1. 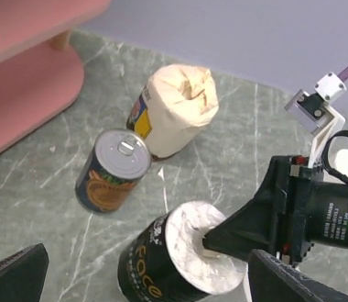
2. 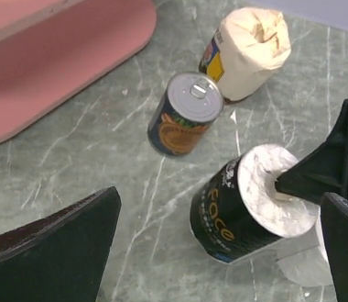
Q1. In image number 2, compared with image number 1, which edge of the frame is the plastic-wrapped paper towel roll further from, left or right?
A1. left

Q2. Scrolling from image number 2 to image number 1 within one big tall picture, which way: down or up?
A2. up

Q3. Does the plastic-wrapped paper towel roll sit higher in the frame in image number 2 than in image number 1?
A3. yes

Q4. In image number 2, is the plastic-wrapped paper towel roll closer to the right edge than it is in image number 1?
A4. yes

